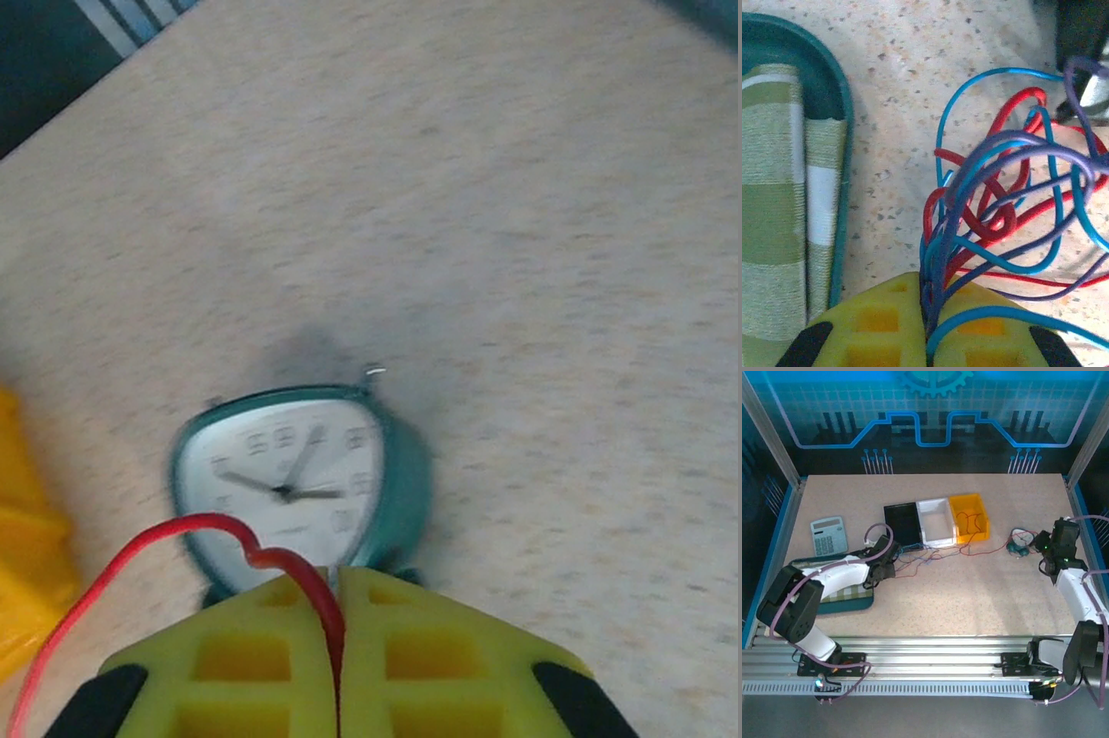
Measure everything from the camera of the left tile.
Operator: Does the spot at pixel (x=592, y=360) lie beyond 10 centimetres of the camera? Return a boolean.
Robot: True
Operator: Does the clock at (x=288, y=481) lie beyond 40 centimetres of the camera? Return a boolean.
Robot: False
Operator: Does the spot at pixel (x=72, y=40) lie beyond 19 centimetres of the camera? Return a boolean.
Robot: True
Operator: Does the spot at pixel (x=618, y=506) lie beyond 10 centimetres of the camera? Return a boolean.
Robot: True
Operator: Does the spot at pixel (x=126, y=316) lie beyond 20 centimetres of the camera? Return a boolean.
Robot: True
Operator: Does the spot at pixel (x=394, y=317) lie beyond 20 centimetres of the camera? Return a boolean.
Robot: True
